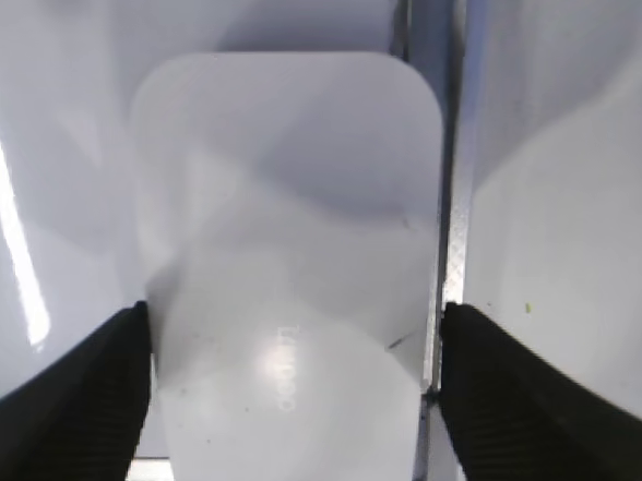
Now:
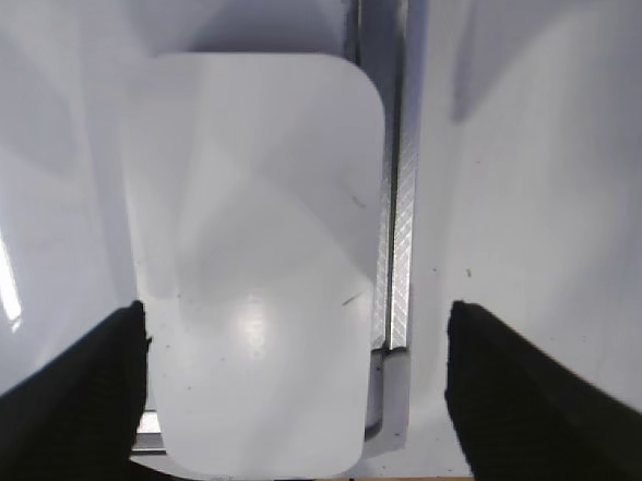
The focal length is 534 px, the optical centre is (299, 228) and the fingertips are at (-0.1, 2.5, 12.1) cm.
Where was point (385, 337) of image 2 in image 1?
[432, 381]
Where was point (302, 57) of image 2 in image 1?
[343, 59]
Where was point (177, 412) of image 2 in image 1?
[194, 467]
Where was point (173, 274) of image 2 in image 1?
[188, 305]
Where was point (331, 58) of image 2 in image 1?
[376, 60]
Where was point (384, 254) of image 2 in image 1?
[433, 287]
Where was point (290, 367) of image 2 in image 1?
[326, 418]
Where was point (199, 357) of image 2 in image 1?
[219, 404]
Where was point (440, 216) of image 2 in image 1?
[497, 243]
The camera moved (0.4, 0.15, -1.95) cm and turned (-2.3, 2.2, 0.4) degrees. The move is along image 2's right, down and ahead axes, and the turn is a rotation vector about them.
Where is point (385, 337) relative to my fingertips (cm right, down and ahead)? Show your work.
Same point in image 1: (432, 381)
Lens distortion: small
Corrected for the turn = (432, 381) rotated by (2.3, -2.2, -0.4) degrees = (410, 356)
Parallax in x = 410 − 385 = 25 px
Pixels from centre = 410 − 299 = 111 px
Depth = (focal length × move right − pixels from centre × move ahead) / parallax = (534 × 0.4 − 111 × (-1.95)) / 25 = (213.6 − (-216.45)) / 25 = 430.05 / 25 = 17.2 cm
Right of the camera = (x − centre x) × depth / focal length = (385 − 299) × 17.2 / 534 = 2.8 cm
Down from the camera = (y − centre y) × depth / focal length = (337 − 228) × 17.2 / 534 = 3.5 cm
Offset = (right, down, depth) − fingertips = (2.8, 3.5, 17.2) − (-0.1, 2.5, 12.1) = (2.9, 1.0, 5.1) cm
Between the fingers? no
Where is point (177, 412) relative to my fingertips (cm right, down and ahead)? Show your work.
Same point in image 1: (194, 467)
Lens distortion: small
Corrected for the turn = (194, 467) rotated by (2.3, -2.2, -0.4) degrees = (176, 444)
Parallax in y = 444 − 412 = 32 px
Pixels from centre = 444 − 228 = 216 px
Depth = (focal length × move down − pixels from centre × move ahead) / parallax = (534 × 0.15 − 216 × (-1.95)) / 32 = (80.1 − (-421.2)) / 32 = 501.3 / 32 = 15.7 cm
Right of the camera = (x − centre x) × depth / focal length = (177 − 299) × 15.7 / 534 = -3.6 cm
Down from the camera = (y − centre y) × depth / focal length = (412 − 228) × 15.7 / 534 = 5.4 cm
Offset = (right, down, depth) − fingertips = (-3.6, 5.4, 15.7) − (-0.1, 2.5, 12.1) = (-3.5, 2.9, 3.6) cm
Between the fingers? no
